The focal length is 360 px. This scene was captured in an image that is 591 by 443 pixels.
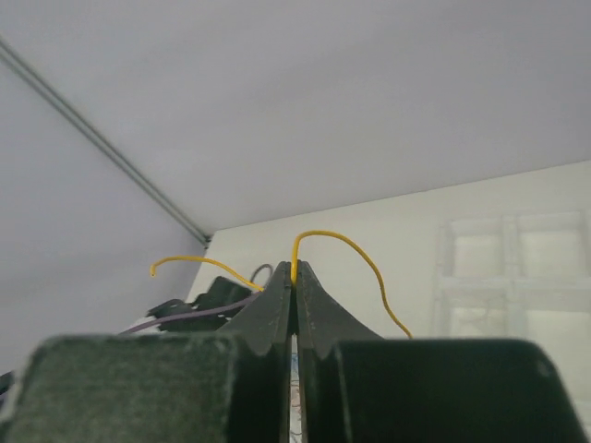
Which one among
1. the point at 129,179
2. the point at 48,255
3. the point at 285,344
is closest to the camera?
the point at 285,344

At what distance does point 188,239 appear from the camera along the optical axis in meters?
1.219

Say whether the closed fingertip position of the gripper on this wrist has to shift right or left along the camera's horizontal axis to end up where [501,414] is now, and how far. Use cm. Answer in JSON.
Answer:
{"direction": "right", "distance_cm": 1.8}

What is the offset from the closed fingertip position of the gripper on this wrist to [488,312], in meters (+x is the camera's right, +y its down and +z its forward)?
(0.342, 0.135, 0.484)

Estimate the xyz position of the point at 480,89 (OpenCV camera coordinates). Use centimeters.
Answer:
(34.5, -25.6, 66.9)

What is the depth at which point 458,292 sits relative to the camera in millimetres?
628

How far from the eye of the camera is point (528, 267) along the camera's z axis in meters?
0.649

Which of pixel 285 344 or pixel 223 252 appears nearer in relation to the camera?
pixel 285 344

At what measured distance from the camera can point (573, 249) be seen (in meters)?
0.629

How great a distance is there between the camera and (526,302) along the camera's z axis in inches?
23.26

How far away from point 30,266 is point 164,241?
1.263 feet

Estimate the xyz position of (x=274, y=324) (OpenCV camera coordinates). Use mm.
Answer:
(-5, 23, 84)

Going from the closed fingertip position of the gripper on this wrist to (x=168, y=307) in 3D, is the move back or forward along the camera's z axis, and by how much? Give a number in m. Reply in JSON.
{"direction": "forward", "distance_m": 0.415}

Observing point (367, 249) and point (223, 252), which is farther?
point (223, 252)

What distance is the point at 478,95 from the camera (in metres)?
0.678

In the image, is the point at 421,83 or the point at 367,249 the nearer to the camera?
the point at 421,83

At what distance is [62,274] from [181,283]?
14.64 inches

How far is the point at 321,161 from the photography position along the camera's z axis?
2.904 feet

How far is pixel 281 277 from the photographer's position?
0.126m

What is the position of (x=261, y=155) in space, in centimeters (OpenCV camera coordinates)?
(-8.8, -18.0, 91.2)

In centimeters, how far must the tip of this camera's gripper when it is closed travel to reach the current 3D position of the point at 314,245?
80.8

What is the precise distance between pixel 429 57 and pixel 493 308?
462mm

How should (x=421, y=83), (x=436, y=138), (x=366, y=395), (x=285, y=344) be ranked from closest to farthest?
(x=366, y=395) → (x=285, y=344) → (x=421, y=83) → (x=436, y=138)

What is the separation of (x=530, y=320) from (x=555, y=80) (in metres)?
0.422

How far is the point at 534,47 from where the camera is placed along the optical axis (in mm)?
595

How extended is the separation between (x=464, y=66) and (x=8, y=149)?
3.150ft

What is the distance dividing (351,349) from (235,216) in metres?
1.124
